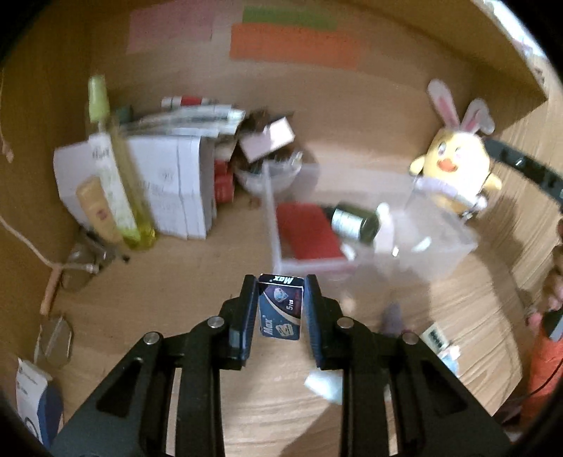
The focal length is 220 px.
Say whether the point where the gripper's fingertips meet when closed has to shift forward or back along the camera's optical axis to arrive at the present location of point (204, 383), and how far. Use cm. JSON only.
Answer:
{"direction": "back", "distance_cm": 8.4}

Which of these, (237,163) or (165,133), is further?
(237,163)

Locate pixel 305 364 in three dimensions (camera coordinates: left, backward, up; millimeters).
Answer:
(-23, -165, -124)

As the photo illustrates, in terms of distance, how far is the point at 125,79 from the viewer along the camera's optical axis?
224 mm

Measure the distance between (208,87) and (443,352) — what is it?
1.534ft

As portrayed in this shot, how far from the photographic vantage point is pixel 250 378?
0.495 feet

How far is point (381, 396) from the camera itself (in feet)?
0.130

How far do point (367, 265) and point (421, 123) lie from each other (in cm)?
39.0

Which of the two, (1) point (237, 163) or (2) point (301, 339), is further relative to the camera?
(1) point (237, 163)

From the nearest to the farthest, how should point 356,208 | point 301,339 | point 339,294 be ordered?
point 301,339 → point 339,294 → point 356,208

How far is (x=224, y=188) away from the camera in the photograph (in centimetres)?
28.9

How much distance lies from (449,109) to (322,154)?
30.1 centimetres

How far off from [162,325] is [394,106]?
49.8cm

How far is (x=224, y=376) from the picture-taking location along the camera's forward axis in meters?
0.150

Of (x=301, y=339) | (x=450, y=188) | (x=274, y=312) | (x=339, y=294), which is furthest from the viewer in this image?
(x=450, y=188)

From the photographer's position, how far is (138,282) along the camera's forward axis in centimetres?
20.7

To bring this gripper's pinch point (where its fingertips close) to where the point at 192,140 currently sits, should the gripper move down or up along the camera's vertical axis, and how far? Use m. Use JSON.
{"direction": "up", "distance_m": 0.118}

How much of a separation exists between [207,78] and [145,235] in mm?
252

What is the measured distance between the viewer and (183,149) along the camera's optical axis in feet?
0.620

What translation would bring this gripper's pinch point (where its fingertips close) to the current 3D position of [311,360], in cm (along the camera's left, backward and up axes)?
(-2.8, -3.7, -8.6)

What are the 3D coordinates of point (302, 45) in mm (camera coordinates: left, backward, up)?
(-34, -248, 284)

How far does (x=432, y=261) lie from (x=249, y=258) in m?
0.211

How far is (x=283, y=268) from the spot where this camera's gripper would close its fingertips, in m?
0.022

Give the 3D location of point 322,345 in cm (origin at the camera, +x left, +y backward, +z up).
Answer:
(-1.5, -6.8, -4.2)

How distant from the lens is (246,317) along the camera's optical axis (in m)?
0.081

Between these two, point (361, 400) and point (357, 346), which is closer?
point (361, 400)

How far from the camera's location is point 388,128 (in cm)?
36.1
